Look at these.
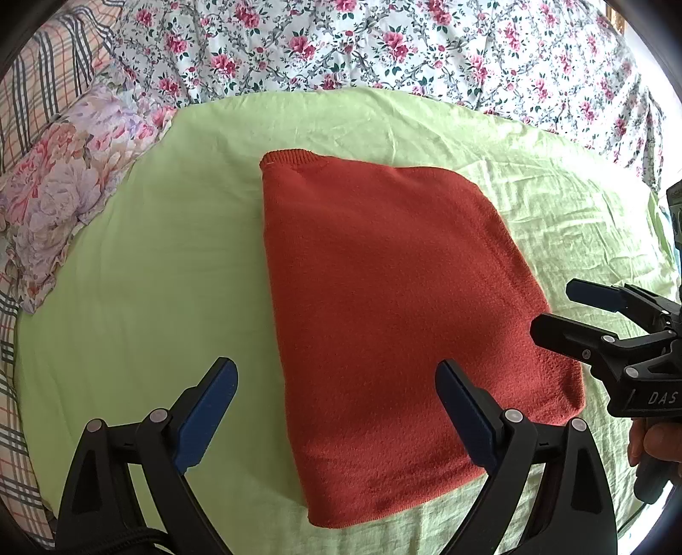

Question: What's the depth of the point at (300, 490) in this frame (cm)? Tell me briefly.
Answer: The point at (300, 490) is at a depth of 14.4cm.

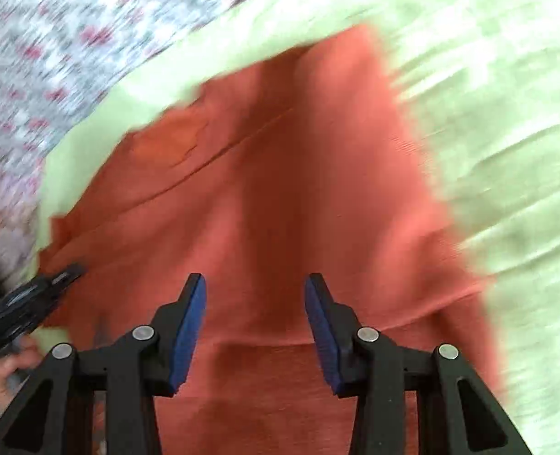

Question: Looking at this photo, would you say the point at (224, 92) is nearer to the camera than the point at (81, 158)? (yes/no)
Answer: yes

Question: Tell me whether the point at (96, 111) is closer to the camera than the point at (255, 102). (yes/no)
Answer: no

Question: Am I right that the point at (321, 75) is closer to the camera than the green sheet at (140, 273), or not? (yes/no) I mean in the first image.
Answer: no

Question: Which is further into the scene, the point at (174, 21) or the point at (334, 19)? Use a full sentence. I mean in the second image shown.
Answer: Measured from the camera, the farther of the point at (174, 21) and the point at (334, 19) is the point at (174, 21).

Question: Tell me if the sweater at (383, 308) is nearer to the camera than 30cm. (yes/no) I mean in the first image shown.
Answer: yes

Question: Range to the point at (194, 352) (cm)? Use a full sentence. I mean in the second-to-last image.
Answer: Along the camera's viewing axis, the point at (194, 352) is 19.8cm out.

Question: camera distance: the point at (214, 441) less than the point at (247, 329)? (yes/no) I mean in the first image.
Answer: yes

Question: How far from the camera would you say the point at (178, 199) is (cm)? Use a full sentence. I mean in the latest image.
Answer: From where the picture was taken, the point at (178, 199) is about 26.7cm away.

